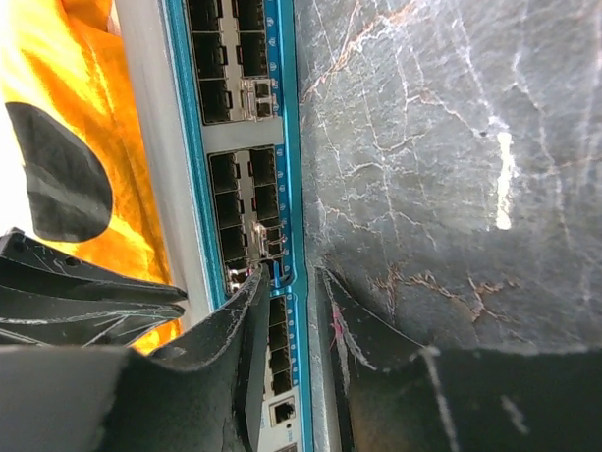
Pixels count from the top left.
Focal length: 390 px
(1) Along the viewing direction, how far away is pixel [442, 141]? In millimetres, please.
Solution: 82 mm
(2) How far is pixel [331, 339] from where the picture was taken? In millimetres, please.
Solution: 119 mm
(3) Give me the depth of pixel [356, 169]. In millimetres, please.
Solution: 115 mm
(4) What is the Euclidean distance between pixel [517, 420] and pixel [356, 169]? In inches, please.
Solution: 3.6 in
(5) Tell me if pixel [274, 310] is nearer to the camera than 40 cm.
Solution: Yes
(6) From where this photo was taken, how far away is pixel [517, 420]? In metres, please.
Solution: 0.031 m
